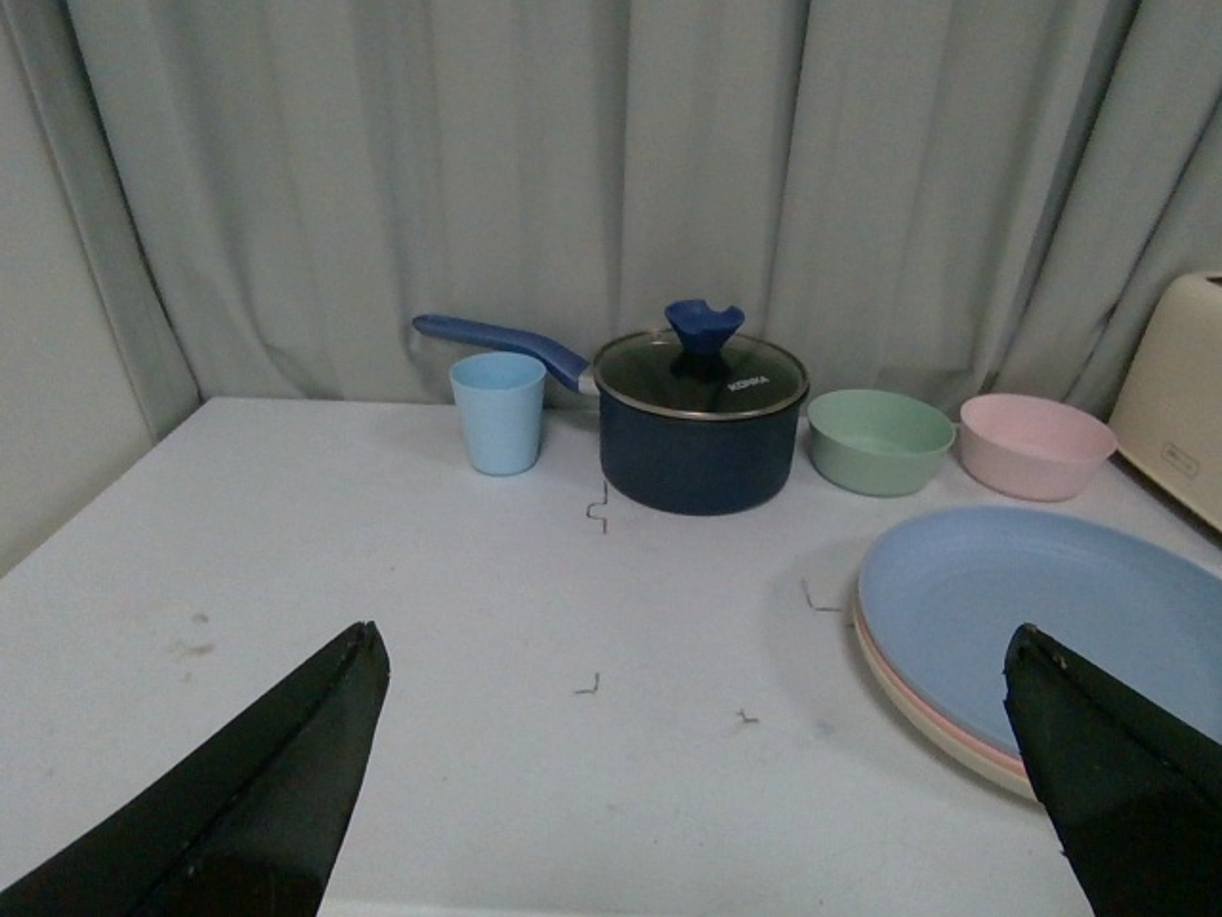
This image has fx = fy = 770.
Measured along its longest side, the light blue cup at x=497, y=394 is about 103 millimetres.
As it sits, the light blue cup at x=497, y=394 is 86 millimetres tall.
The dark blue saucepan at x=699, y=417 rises 133 millimetres from the table.
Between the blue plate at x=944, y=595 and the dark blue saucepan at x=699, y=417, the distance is 199 millimetres.
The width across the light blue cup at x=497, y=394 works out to 63 millimetres.
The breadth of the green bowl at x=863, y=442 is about 111 millimetres.
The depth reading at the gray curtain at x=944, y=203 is 605 millimetres.
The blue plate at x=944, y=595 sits 497 millimetres from the camera.
